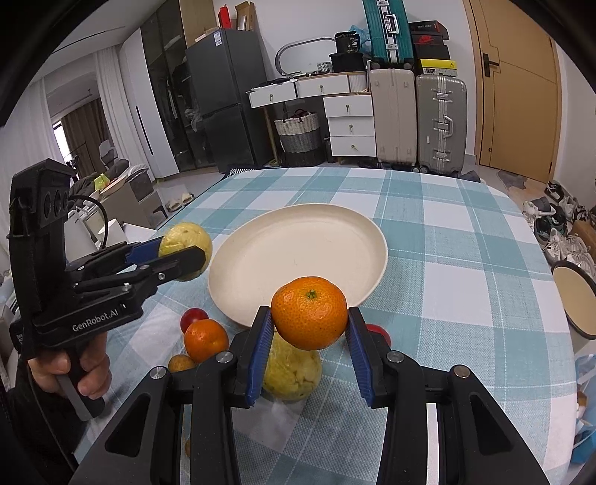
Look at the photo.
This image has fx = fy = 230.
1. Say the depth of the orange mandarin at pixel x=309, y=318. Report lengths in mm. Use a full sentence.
The orange mandarin at pixel x=309, y=318 sits 103 mm from the camera.
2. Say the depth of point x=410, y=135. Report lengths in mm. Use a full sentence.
Point x=410, y=135 sits 1269 mm from the camera.
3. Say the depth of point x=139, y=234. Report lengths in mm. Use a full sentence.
Point x=139, y=234 sits 629 mm from the camera.
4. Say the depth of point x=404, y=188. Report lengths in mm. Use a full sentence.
Point x=404, y=188 sits 366 mm from the camera.
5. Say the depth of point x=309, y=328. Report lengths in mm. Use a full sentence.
Point x=309, y=328 sits 102 mm from the camera.
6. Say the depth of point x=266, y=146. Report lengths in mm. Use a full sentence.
Point x=266, y=146 sits 1894 mm from the camera.
